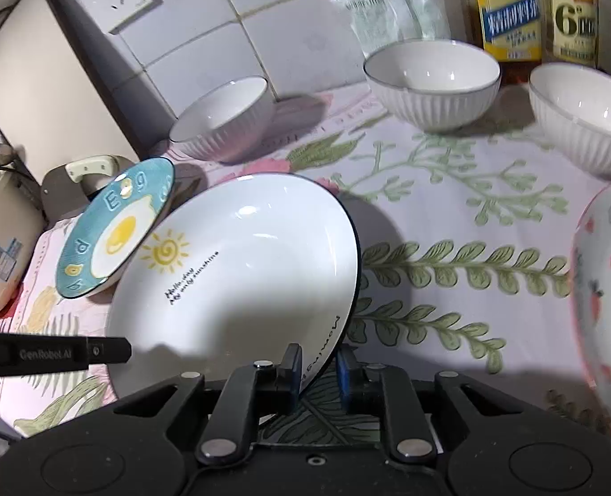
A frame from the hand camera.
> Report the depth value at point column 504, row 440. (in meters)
0.049
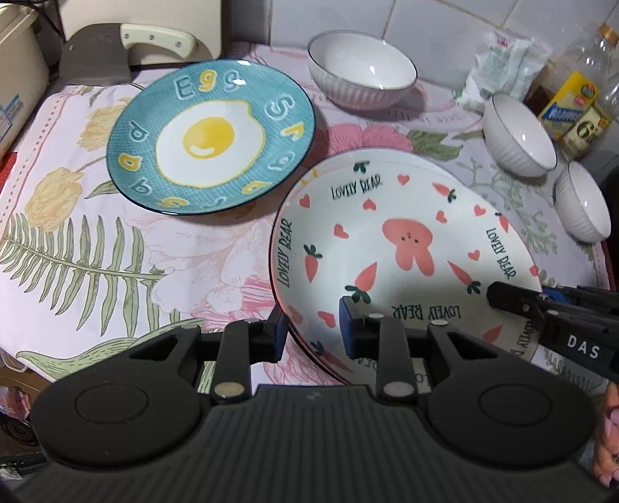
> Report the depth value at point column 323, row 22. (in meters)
0.293
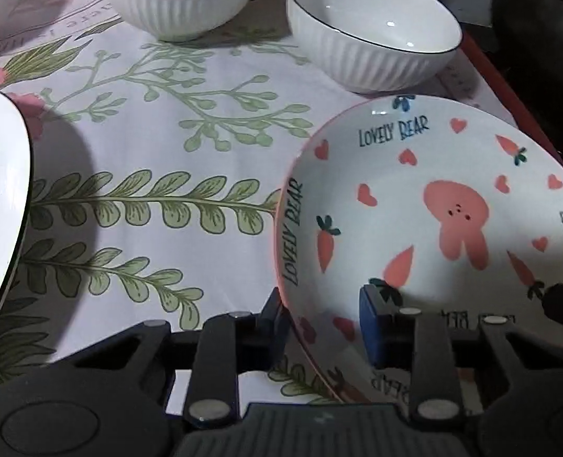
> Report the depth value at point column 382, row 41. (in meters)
0.272
